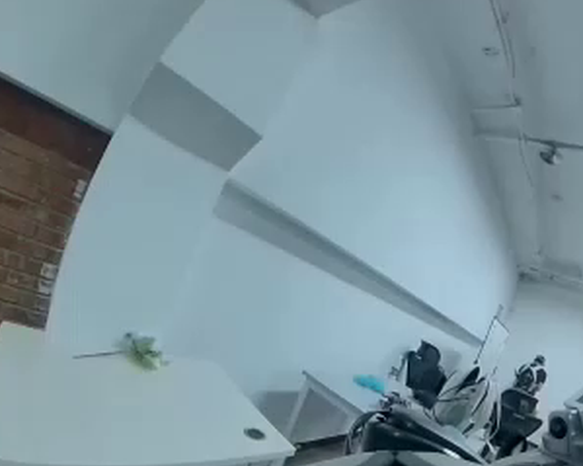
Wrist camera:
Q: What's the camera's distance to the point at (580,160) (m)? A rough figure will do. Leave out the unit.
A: 2.0
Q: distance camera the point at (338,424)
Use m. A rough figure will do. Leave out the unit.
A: 2.1
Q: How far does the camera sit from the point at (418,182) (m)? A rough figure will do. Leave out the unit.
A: 2.0
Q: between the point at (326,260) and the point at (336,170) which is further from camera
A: point at (326,260)
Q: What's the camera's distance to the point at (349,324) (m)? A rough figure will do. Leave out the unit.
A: 2.0
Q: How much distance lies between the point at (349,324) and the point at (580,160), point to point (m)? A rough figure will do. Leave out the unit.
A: 2.7
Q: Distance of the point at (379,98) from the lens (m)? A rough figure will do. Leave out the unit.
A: 1.6
